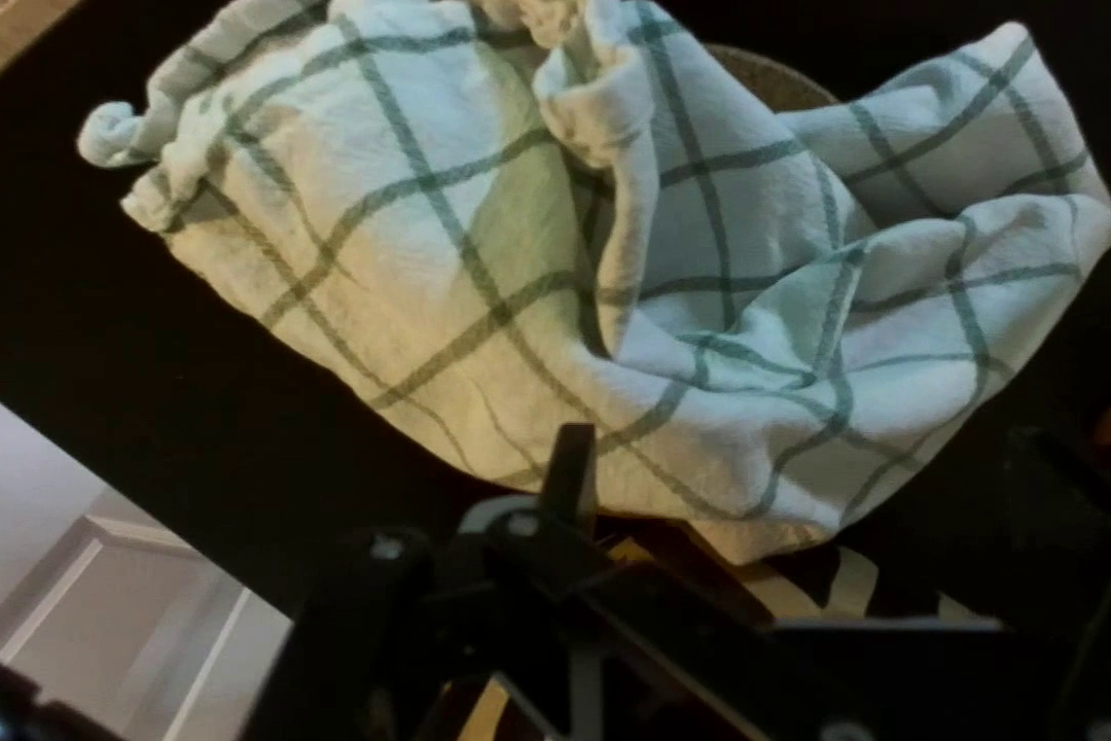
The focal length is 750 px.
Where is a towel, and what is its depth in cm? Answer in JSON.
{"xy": [505, 207], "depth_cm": 17.7}
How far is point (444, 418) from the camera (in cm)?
21.0
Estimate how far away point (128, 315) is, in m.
0.261
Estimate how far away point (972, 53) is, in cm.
21.6
